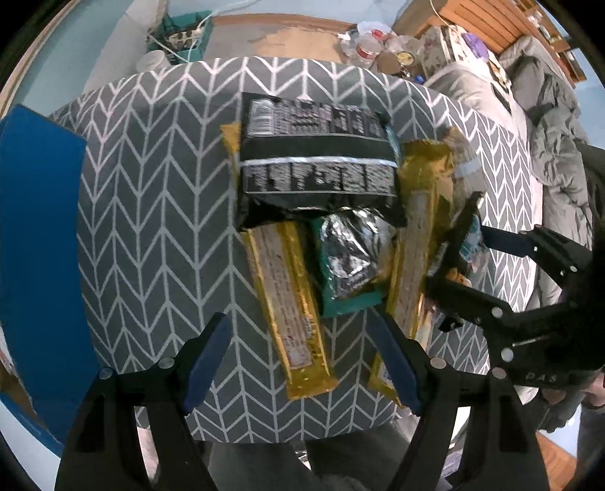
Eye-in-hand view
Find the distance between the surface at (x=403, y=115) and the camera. I'd say 176 millimeters.
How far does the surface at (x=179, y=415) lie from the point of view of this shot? 48 millimeters or so.
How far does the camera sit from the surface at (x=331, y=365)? The camera is 188 millimeters from the surface at (x=331, y=365).
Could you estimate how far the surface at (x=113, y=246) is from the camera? 148 millimeters, roughly.
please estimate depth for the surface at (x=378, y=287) 175 millimeters.
